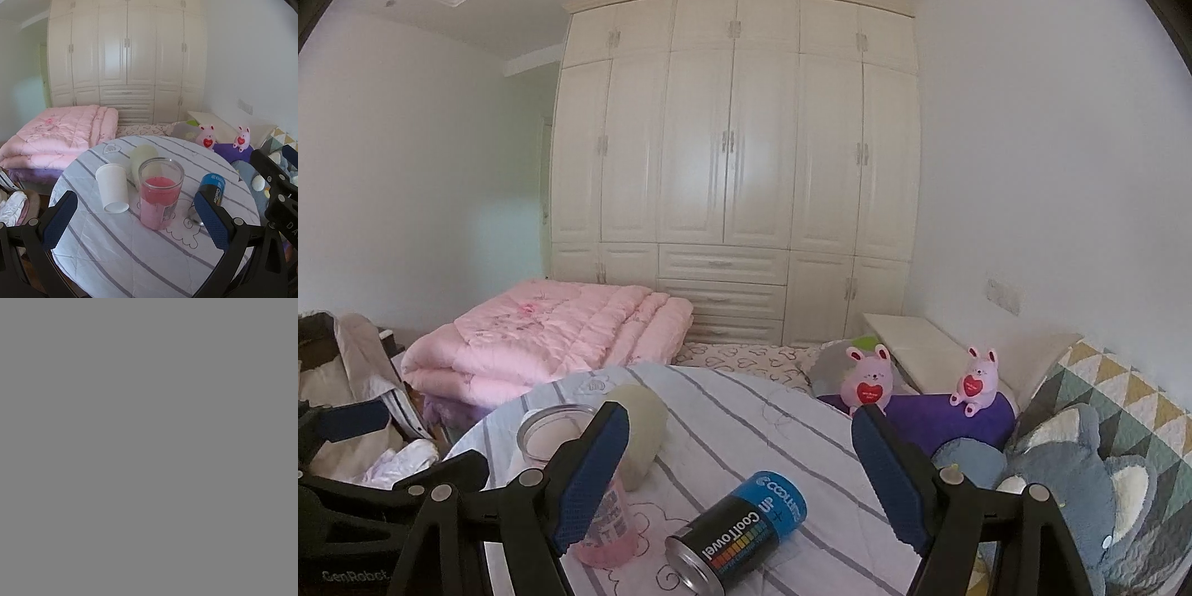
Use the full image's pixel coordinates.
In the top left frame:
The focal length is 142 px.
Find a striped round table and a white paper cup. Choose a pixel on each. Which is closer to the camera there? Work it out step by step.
Striped round table: pixel (115, 248), depth ~ 20.9 cm
White paper cup: pixel (113, 188), depth ~ 27.4 cm
Comparison: 20.9 < 27.4
Answer: striped round table
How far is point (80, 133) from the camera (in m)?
0.964
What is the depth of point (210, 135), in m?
0.695
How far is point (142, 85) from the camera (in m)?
1.828
